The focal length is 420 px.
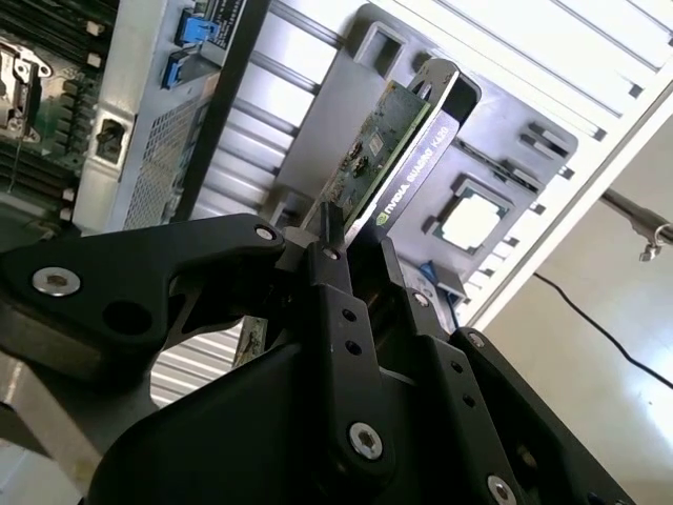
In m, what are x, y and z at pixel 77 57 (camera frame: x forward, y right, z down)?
(0.304, -0.190, -0.143)

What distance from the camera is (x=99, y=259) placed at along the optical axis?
0.073m

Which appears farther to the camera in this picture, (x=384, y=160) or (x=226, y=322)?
(x=384, y=160)

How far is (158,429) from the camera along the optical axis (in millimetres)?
56

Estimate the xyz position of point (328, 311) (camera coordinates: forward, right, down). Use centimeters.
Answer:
(8.7, -0.1, 1.3)

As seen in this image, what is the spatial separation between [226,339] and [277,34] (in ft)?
1.036

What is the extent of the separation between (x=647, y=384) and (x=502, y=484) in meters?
2.157

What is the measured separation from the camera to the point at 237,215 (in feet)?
0.363

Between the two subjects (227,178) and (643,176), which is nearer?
(227,178)

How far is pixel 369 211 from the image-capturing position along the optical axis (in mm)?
137

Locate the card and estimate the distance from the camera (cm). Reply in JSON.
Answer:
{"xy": [391, 158], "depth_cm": 13.1}

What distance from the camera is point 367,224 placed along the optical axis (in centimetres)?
14.0

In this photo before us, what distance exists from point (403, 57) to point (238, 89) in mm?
130

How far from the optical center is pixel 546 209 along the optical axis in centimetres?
39.2

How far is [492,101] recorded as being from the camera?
1.105 feet

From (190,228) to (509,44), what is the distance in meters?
0.324

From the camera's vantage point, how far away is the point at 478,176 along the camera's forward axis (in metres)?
0.367

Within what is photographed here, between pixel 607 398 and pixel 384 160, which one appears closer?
pixel 384 160
